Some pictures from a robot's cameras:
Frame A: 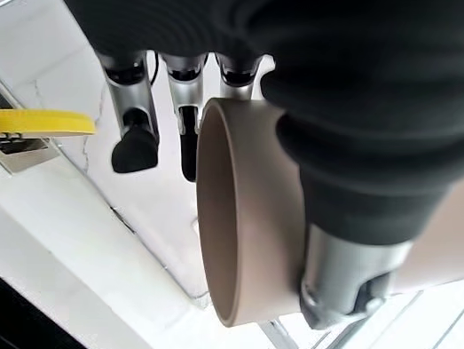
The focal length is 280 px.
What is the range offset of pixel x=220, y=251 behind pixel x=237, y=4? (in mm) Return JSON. {"estimate_mm": 116}
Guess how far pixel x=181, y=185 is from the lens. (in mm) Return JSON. {"estimate_mm": 866}
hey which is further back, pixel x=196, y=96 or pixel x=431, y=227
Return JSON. {"estimate": "pixel x=196, y=96"}
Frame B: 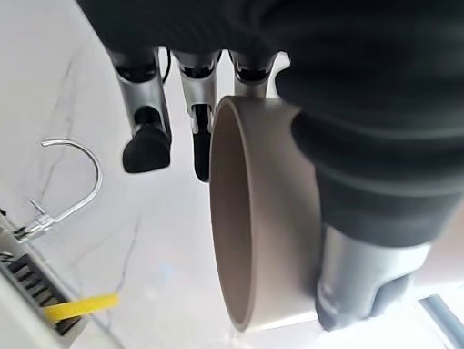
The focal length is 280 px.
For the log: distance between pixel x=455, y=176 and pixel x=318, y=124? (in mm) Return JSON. {"estimate_mm": 28}
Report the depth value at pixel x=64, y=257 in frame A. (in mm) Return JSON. {"estimate_mm": 248}
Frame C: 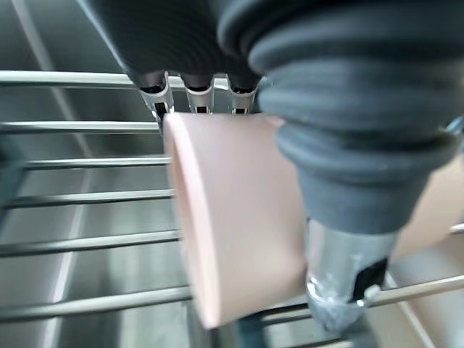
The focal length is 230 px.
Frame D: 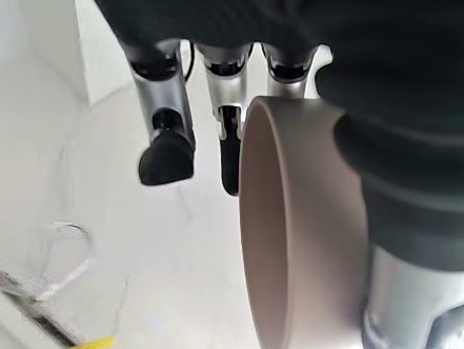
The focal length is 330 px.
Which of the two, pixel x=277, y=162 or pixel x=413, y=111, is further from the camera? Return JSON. {"estimate": "pixel x=277, y=162"}
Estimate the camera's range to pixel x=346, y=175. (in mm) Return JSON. {"estimate_mm": 89}
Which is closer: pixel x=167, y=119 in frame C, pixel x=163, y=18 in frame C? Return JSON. {"estimate": "pixel x=163, y=18 in frame C"}
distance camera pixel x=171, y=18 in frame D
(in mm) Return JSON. {"estimate_mm": 82}
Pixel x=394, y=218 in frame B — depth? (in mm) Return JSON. {"estimate_mm": 58}
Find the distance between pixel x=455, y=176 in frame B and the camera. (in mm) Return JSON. {"estimate_mm": 52}
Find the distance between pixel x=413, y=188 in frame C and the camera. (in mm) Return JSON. {"estimate_mm": 50}
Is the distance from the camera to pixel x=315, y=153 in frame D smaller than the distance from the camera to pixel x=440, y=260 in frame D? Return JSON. {"estimate": false}
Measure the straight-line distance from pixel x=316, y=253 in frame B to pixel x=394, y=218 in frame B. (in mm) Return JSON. {"estimate_mm": 38}
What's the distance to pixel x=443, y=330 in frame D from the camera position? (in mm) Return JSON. {"estimate_mm": 70}
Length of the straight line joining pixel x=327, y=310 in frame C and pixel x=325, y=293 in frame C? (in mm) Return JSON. {"estimate_mm": 9}
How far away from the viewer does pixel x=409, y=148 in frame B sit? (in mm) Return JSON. {"estimate_mm": 52}
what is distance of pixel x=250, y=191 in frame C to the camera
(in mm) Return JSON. {"estimate_mm": 78}
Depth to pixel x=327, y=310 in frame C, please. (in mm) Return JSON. {"estimate_mm": 78}
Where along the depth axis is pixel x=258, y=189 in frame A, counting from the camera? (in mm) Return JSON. {"estimate_mm": 98}
